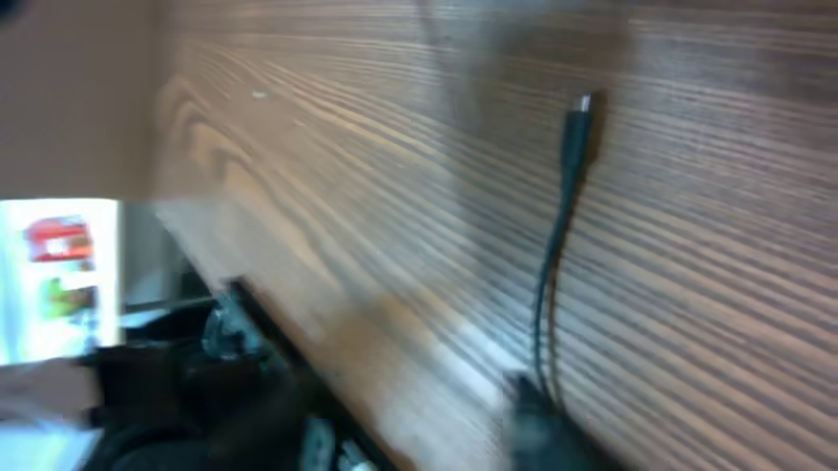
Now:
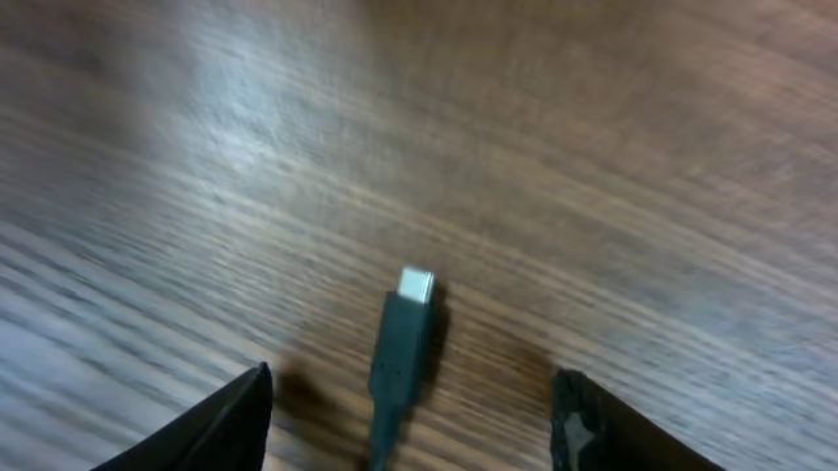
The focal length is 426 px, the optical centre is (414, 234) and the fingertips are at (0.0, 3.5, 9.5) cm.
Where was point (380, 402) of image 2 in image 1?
[562, 166]
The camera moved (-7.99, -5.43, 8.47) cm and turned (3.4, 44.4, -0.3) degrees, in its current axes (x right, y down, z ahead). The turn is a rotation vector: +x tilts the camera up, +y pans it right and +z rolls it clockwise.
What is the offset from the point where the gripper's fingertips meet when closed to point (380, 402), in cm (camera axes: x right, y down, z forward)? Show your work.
In image 1: (562, 166)
Lens distortion: small
Corrected for the turn = (562, 166) rotated by (-3.4, -44.4, 0.3) degrees = (214, 190)
Shift in y = 190 - 402 = -212 px
Pixels from centre = 190 - 234 = -44 px
Depth = (focal length · move down - pixels from centre · move ahead) / shift = (426 · (-5.43) - (-44) · 8.47) / (-212) = (-2313.18 - (-372.68)) / (-212) = -1940.5 / (-212) = 9.2 cm
Right of the camera = (x - centre x) · depth / focal length = (380 - 414) · 9.2 / 426 = -0.7 cm
Down from the camera = (y - centre y) · depth / focal length = (402 - 234) · 9.2 / 426 = 3.6 cm
From the fingertips = (right, down, depth) - fingertips = (-0.7, 3.6, 9.2) - (0.0, 3.5, 9.5) = (-0.7, 0.1, -0.3) cm
Between the fingers? yes
